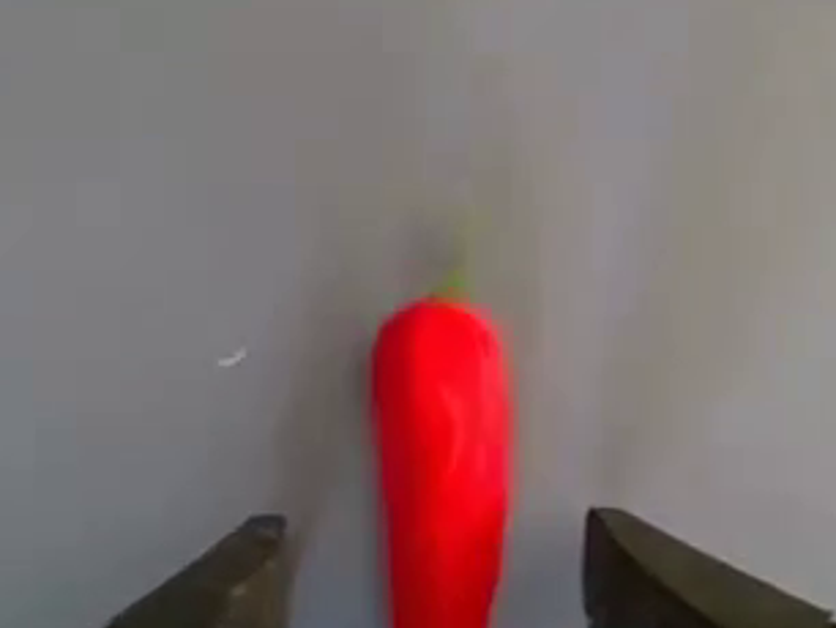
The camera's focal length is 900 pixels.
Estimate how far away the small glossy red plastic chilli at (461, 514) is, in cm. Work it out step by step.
Real size ≈ 1.6 cm
Edges: (381, 514), (509, 514)
Size in the image = 509 − 381 = 128 px
Distance from the camera = focal length × real size / size in the image = 900 × 1.6 / 128 = 11.2 cm
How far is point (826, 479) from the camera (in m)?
0.121
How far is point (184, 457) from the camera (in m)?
0.116
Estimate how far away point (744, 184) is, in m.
0.128
